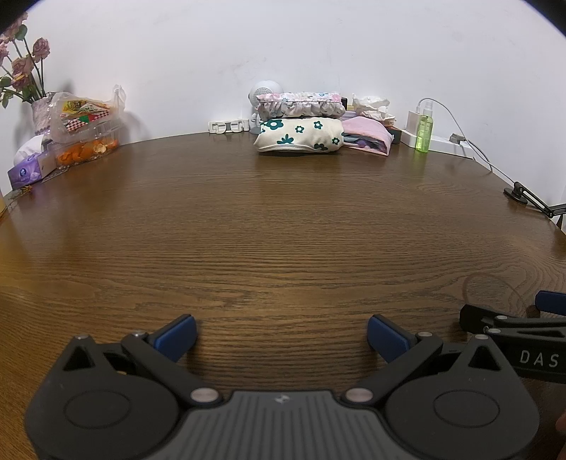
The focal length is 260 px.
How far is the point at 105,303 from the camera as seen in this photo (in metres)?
0.171

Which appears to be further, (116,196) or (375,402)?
(116,196)

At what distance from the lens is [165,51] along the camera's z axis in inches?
19.03

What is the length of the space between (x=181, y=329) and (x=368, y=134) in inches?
18.63

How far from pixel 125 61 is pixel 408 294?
0.839 meters

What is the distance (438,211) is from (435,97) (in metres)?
0.505

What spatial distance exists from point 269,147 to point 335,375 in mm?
367

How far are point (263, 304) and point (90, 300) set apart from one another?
0.143 meters

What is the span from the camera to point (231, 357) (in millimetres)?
144

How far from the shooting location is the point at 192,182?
1.121 feet

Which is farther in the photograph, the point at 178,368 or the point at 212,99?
the point at 212,99

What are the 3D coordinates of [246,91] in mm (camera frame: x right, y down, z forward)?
(-93, -417, 569)

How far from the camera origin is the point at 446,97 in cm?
53.1

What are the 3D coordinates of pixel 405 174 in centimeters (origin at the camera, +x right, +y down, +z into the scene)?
(19.9, -13.4, 38.2)

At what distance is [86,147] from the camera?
1.664 feet

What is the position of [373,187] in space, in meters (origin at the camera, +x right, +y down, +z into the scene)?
(0.120, -0.093, 0.332)

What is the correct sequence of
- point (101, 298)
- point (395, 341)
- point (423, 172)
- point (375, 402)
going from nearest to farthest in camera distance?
point (375, 402), point (395, 341), point (101, 298), point (423, 172)

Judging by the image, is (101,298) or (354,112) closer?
(101,298)

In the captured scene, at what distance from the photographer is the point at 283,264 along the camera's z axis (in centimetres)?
20.8

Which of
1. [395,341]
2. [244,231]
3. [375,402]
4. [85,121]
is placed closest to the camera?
[375,402]

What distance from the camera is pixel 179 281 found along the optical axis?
0.631ft

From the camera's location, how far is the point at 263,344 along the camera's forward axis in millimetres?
152

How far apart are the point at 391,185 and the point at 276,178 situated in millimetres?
160
